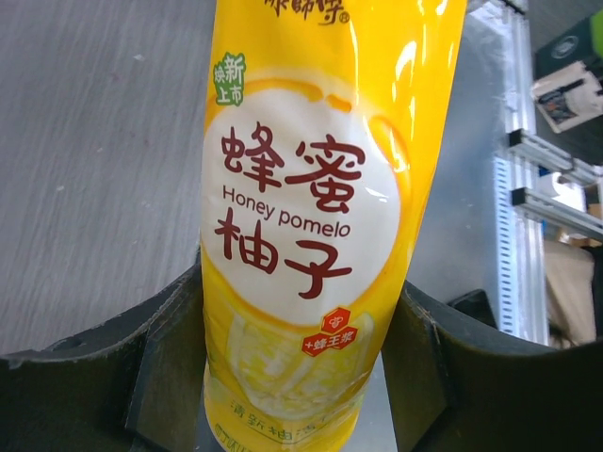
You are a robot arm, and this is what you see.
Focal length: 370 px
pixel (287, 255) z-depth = 9 cm
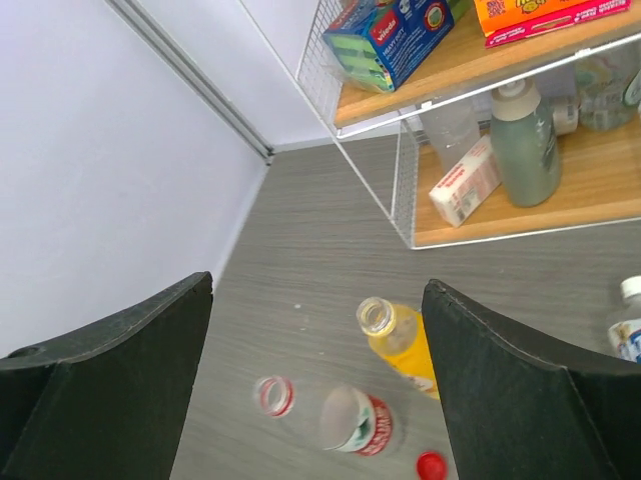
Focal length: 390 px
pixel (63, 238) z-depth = 62 cm
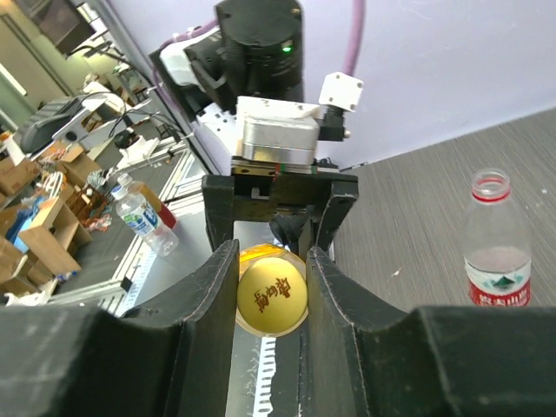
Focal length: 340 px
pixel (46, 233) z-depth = 240 cm
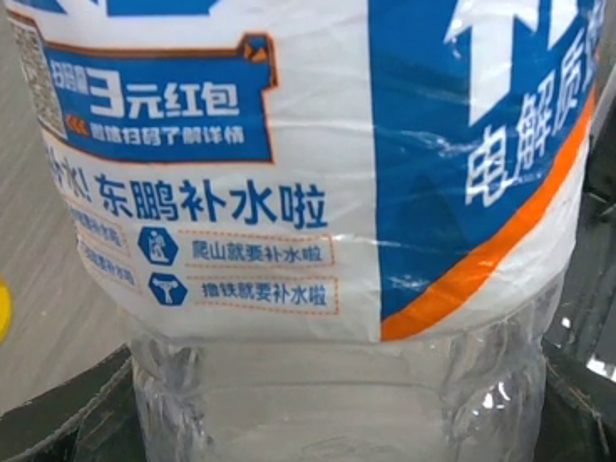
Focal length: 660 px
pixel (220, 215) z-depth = 7 cm
